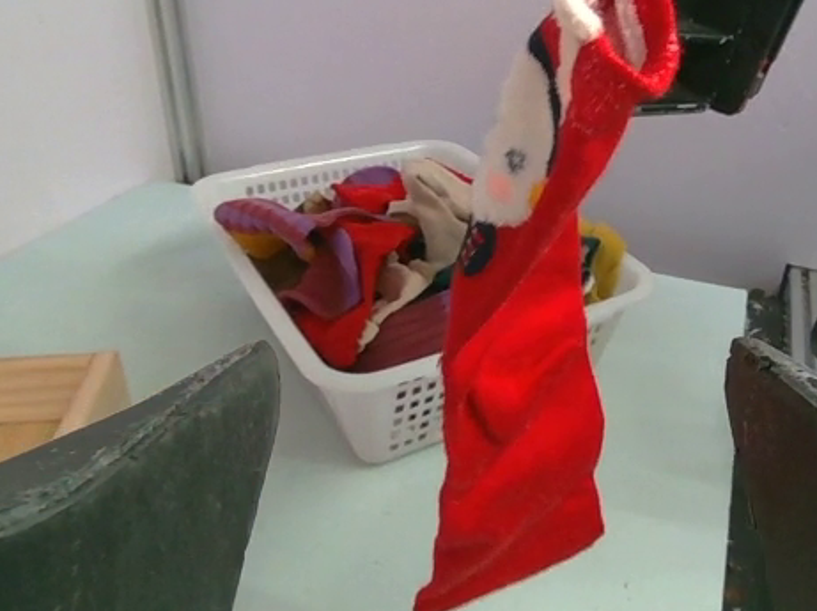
### Along the tool's pointing axis, how far past the tip is the red sock located at <525, 429>? In cm, please. Leave out the unit.
2.6

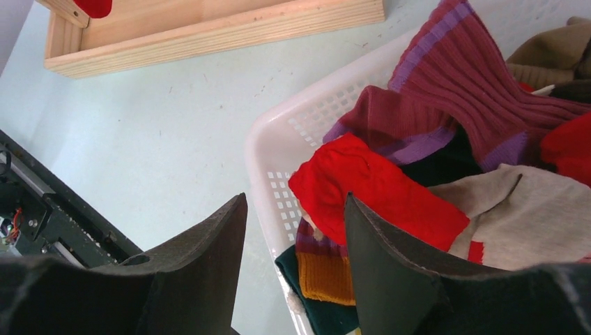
### Along the tool's pointing axis, how far past the tip is the clipped red sock located at <346, 169>? In cm, please. Leave out the unit.
7.5

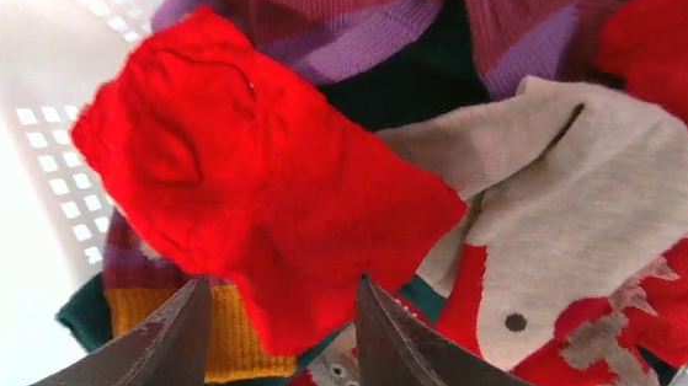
### Along the tool's pointing axis, how far past the tip is the clipped red sock located at <255, 186>? In cm, please. Leave out the unit.
3.8

